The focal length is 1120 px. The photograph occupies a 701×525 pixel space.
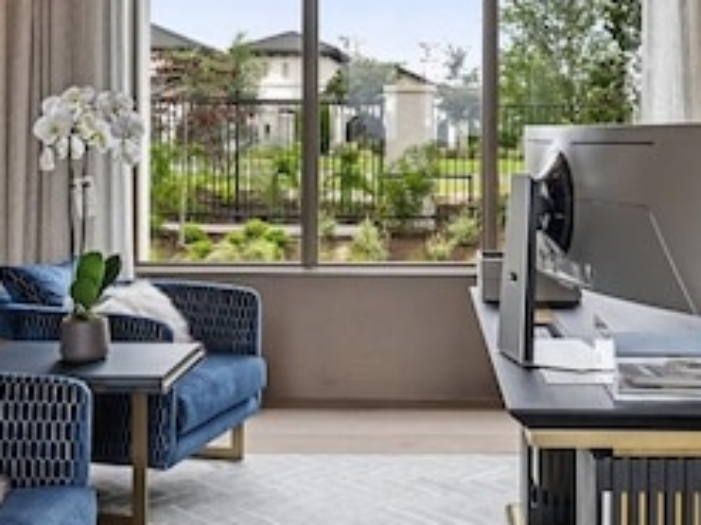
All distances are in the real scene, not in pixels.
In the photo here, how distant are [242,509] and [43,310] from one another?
3.06 feet

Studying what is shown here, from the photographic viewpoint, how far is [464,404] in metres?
5.13

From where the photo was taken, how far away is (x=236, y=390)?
3.90 m

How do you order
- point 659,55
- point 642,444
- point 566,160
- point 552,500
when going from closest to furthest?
point 642,444, point 566,160, point 552,500, point 659,55

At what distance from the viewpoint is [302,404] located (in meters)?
5.15

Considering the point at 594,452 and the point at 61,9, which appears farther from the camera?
the point at 61,9

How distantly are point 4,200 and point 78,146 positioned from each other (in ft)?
5.69

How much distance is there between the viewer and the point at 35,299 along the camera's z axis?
12.9 feet

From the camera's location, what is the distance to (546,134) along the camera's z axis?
8.99 feet

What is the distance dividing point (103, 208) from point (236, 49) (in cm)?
95

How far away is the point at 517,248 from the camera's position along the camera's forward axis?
2435mm

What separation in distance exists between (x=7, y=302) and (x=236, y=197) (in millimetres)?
1534

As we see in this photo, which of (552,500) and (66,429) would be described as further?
(552,500)

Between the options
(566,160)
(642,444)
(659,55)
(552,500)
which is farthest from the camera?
(659,55)

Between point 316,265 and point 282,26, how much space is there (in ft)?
3.65

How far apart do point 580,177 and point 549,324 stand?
0.50 m

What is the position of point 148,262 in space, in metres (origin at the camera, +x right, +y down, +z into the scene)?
(-0.93, -0.01, 5.27)

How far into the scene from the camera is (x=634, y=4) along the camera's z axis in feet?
16.5

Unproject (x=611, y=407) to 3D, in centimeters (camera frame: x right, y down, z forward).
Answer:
(46, 25, 199)

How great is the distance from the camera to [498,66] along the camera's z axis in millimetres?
5079

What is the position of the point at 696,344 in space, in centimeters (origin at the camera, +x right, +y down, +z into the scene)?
(71, 17, 231)

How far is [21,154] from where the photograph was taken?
5008 millimetres
